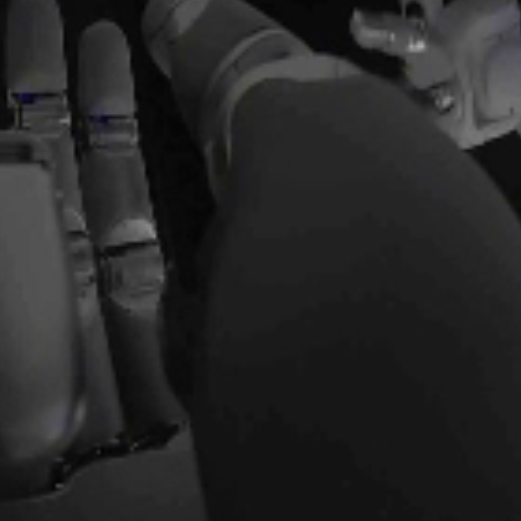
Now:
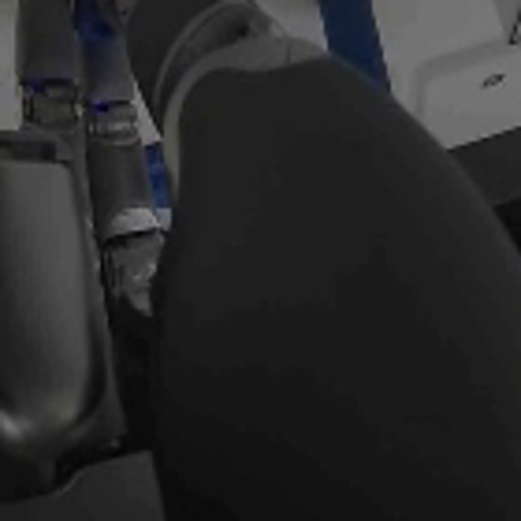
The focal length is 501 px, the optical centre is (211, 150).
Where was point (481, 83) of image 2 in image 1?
out of view
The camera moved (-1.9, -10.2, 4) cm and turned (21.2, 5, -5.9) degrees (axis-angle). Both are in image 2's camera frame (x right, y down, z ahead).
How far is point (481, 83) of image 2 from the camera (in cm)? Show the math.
Match in image 1: out of view, so can't triangulate
Estimated depth: about 24.8 cm
